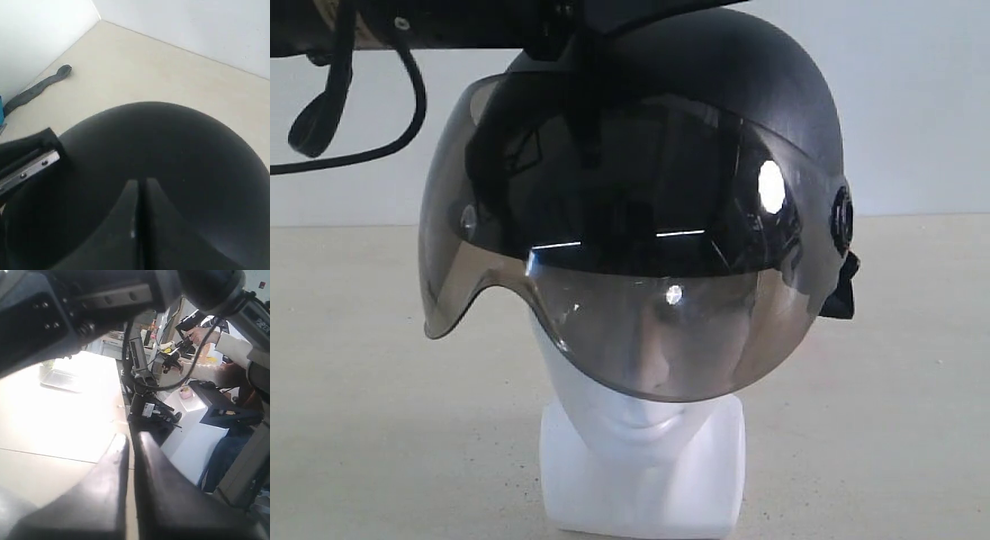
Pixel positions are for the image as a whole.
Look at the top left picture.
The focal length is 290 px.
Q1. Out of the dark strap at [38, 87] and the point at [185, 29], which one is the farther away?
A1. dark strap at [38, 87]

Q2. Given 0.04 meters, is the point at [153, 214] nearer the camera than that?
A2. no

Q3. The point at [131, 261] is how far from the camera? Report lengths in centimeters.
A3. 6.5

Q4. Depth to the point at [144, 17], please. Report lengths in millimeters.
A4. 825

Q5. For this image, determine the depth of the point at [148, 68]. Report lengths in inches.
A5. 32.2

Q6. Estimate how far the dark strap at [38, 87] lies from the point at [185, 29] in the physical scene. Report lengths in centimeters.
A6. 51.4

